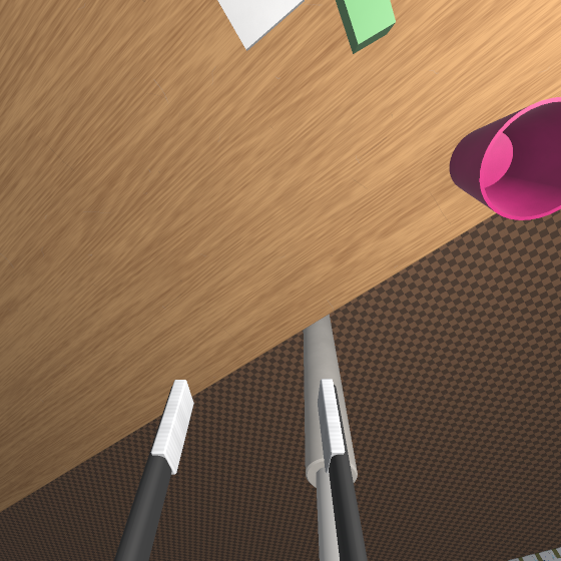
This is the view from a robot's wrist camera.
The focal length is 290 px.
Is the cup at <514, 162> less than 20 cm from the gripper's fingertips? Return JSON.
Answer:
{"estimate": false}
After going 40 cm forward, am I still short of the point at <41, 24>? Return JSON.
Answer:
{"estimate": false}
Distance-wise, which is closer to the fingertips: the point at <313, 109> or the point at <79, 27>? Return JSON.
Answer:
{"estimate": "point at <313, 109>"}
